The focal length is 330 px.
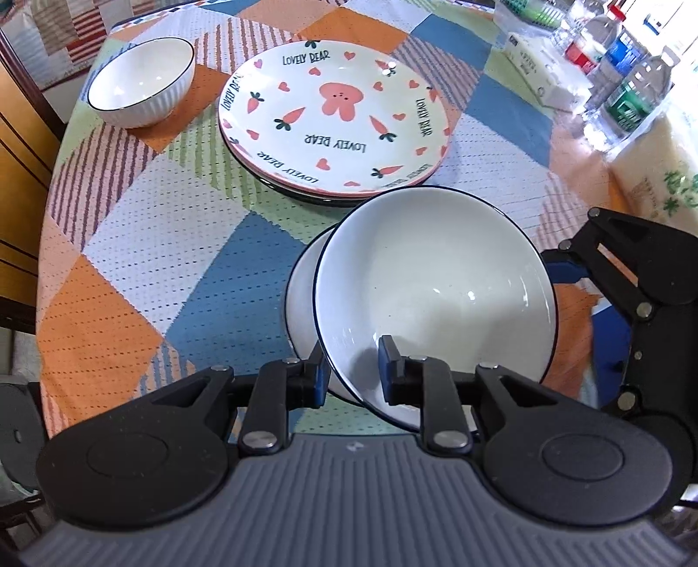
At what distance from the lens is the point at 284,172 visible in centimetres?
22.7

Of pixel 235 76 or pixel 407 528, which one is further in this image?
pixel 235 76

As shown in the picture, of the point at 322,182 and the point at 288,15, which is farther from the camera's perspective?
the point at 288,15

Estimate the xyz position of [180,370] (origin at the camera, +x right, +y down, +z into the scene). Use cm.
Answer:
(-12.5, 7.4, 20.5)

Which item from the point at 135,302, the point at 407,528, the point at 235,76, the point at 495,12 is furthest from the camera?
the point at 495,12

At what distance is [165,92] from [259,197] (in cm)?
13.5

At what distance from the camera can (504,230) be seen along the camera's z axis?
155 mm

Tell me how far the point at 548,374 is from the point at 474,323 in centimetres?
14.9

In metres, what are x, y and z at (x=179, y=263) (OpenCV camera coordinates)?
(-0.137, -0.004, 0.231)

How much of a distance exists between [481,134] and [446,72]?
0.11m

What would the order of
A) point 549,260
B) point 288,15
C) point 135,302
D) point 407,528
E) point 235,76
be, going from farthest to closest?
point 288,15 → point 235,76 → point 135,302 → point 549,260 → point 407,528

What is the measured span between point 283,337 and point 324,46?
0.28 meters

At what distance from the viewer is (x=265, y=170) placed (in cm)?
20.5

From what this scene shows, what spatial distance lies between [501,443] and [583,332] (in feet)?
0.96

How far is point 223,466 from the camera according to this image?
0.158ft

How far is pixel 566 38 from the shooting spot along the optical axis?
0.35 metres

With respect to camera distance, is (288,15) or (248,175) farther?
(288,15)

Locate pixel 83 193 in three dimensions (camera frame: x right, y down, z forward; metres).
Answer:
(-0.266, -0.074, 0.233)

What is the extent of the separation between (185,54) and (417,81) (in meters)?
0.24

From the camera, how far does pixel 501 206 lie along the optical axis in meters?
0.30

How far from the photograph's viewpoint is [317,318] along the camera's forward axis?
0.398ft

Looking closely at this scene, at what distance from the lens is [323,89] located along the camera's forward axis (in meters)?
0.28

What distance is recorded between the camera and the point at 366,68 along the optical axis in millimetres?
288
